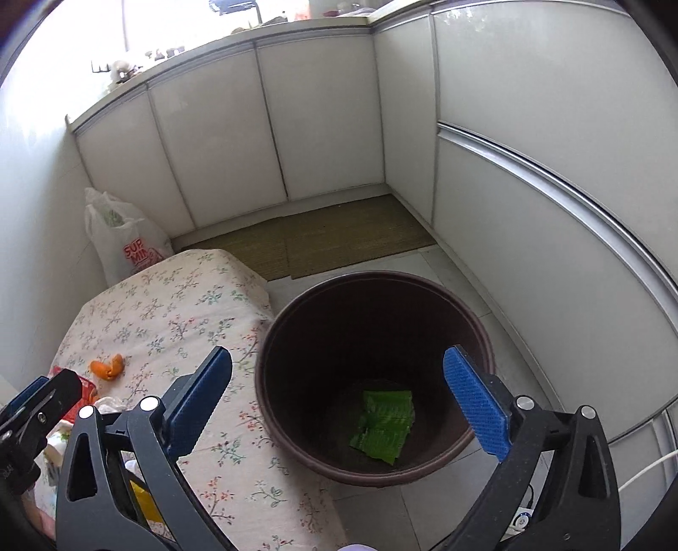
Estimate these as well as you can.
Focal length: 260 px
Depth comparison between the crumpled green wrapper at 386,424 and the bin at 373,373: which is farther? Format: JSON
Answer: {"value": "bin"}
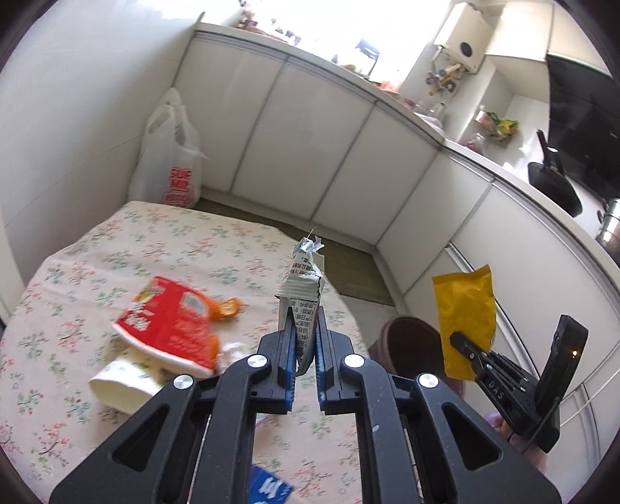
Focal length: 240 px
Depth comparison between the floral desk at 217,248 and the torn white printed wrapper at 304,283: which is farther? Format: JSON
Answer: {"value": "floral desk"}
